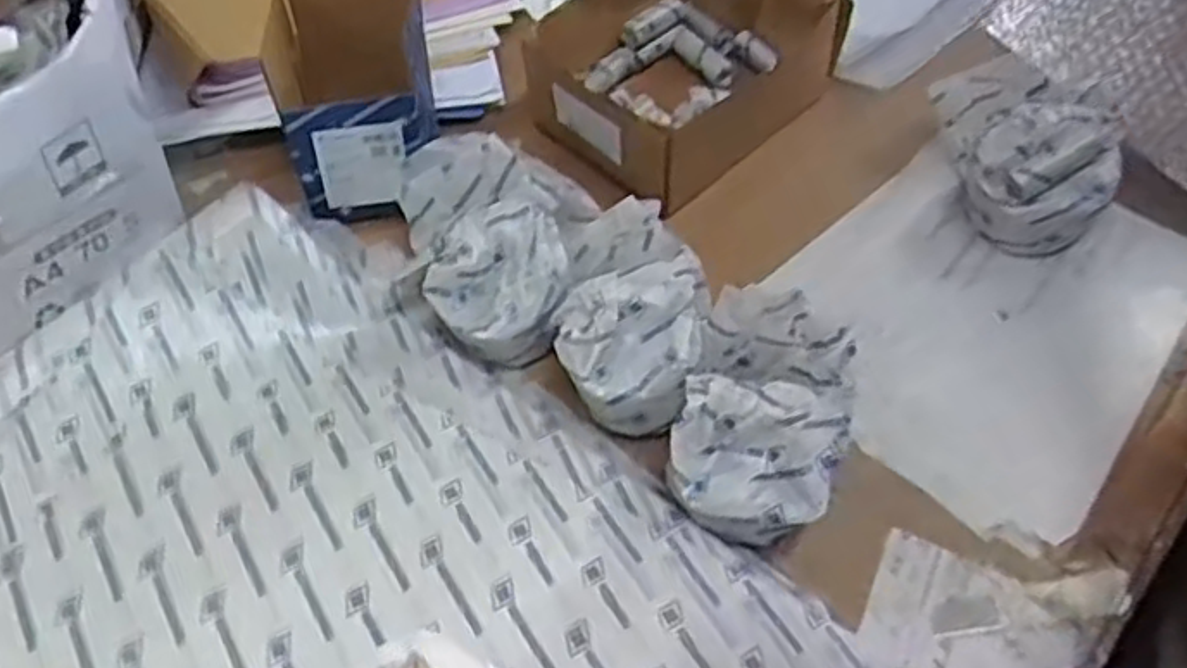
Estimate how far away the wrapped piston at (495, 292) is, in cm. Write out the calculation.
Opposite edges: (508, 198), (507, 367)
Real size ≈ 10.8 cm
Size in pixels = √((508 - 507)² + (367 - 198)²) = 169 px
Focal length ≈ 970 px
Depth = focal length · real size / size in pixels = 970 · 10.8 / 169 = 62.0 cm
